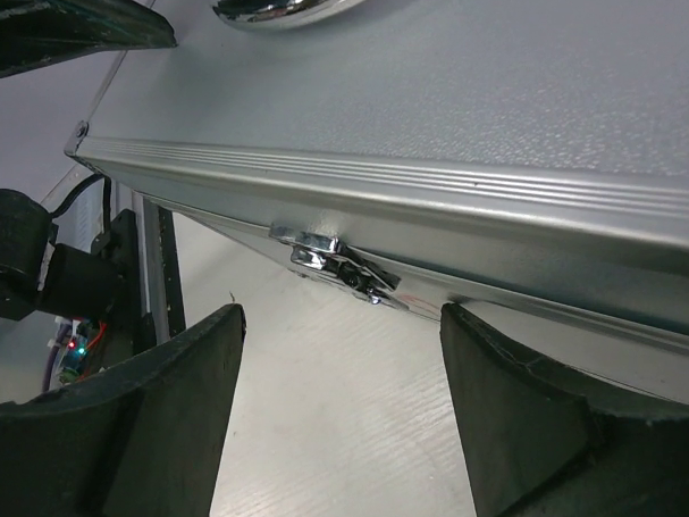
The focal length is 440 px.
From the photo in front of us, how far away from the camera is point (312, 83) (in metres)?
0.101

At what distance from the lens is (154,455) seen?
7.9 cm

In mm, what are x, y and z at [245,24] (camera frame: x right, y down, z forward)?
(-27, -64, 122)

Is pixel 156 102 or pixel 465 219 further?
pixel 156 102

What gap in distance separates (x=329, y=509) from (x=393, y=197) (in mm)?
212

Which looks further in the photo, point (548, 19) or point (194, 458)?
point (194, 458)

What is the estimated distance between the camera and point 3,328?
0.585 metres

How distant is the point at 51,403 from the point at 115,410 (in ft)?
0.036

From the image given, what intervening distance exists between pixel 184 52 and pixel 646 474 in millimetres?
165

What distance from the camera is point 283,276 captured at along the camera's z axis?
1.037ft

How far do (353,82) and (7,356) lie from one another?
2.090ft

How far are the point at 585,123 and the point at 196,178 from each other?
9.6 centimetres

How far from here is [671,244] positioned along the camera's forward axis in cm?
5.1

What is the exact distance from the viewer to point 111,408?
66 mm

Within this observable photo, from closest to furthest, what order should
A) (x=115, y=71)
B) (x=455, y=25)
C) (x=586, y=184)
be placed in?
(x=586, y=184) → (x=455, y=25) → (x=115, y=71)

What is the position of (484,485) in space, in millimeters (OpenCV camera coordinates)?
(33, 54, 103)

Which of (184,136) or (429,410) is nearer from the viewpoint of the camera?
(184,136)

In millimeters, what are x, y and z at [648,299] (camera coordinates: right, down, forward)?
(48, 6, 69)

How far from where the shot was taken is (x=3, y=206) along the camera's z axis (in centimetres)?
34.3

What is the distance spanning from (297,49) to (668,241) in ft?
0.300

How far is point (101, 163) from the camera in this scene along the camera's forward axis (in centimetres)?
16.8

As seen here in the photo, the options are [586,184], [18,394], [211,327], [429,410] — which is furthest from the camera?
[18,394]

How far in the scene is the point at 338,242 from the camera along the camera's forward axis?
121mm
